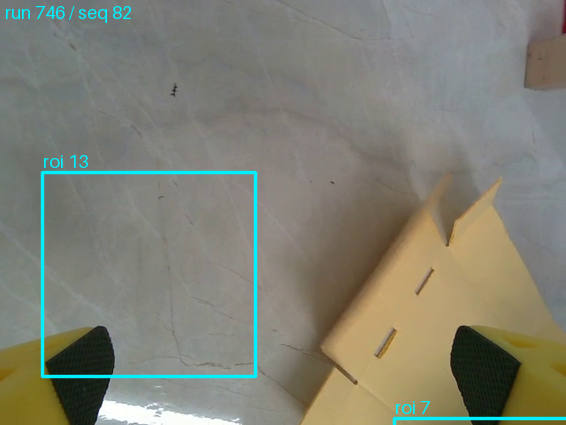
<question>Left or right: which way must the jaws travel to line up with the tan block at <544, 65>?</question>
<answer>Right, that's it.</answer>
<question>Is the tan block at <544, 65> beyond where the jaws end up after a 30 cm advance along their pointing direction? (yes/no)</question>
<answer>No.</answer>
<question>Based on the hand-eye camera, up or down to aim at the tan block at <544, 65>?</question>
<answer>Looks like up.</answer>
